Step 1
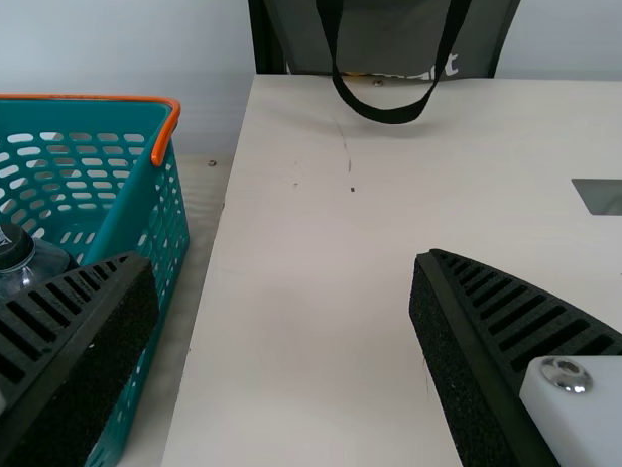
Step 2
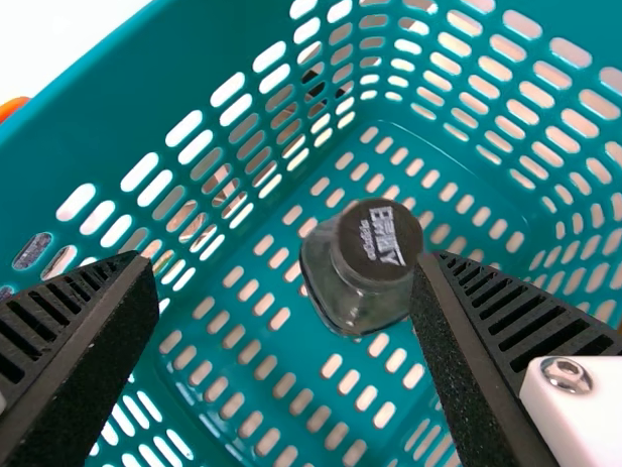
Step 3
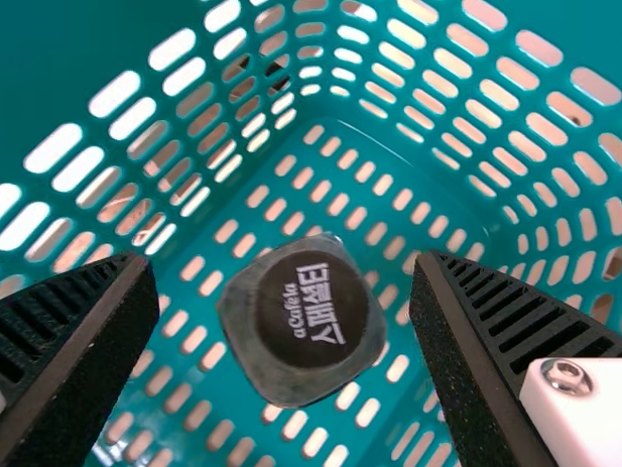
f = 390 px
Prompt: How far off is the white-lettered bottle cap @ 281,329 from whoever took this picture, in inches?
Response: 4.9

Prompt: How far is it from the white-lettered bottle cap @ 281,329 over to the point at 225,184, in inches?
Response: 7.2

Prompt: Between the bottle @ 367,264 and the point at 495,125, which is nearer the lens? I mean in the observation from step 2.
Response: bottle @ 367,264

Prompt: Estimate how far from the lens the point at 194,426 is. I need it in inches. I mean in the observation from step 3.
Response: 10.5

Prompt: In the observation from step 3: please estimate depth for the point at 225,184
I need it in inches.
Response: 11.3

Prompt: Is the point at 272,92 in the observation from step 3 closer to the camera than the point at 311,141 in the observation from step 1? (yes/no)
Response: Yes

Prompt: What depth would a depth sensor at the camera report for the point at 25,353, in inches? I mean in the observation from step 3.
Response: 3.0

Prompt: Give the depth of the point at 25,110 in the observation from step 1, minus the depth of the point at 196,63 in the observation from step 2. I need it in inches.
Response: 9.6

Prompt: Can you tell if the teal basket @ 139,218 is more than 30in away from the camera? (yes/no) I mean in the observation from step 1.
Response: No

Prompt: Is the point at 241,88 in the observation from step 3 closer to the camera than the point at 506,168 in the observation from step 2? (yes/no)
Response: Yes

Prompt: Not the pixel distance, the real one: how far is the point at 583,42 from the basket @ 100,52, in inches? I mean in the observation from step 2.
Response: 10.2

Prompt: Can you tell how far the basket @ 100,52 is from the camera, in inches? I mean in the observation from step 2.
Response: 6.0

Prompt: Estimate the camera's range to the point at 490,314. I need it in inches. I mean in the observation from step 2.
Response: 3.6

